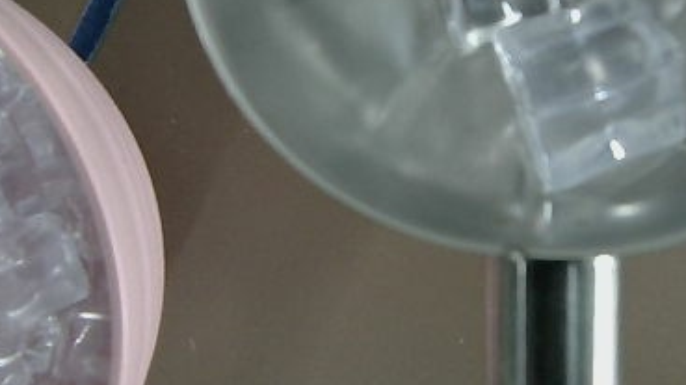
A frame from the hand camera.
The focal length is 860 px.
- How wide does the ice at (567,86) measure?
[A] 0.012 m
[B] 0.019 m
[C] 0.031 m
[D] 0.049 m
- [C] 0.031 m
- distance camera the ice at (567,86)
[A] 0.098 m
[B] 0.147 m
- [B] 0.147 m
